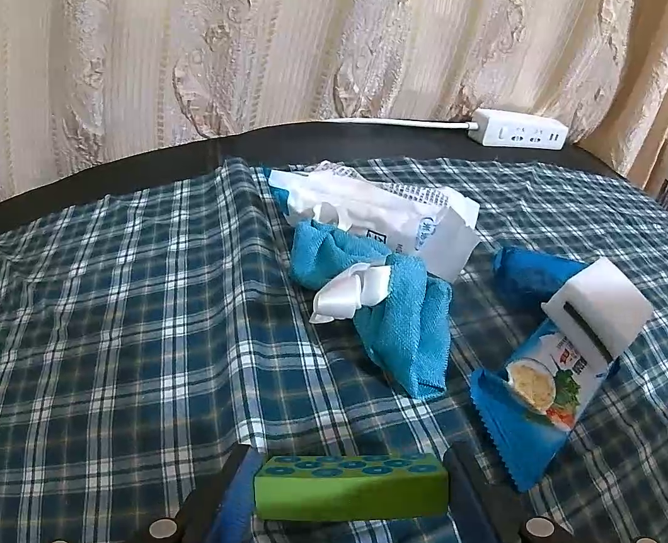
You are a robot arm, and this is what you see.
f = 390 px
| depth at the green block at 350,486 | 9.9cm |
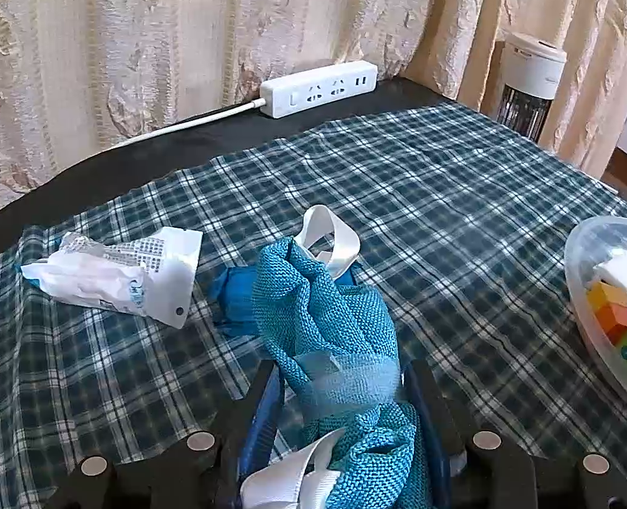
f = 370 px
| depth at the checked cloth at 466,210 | 31.4cm |
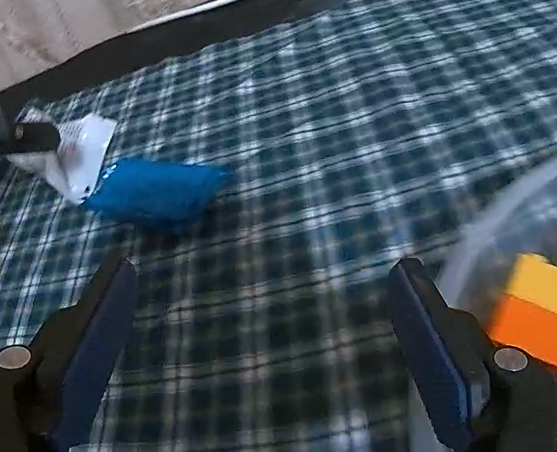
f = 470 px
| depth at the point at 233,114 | 34.5cm |
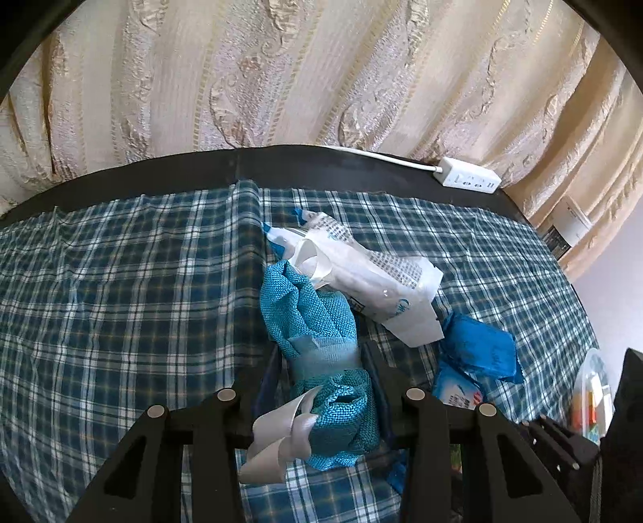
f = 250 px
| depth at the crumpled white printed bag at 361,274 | 15.6cm |
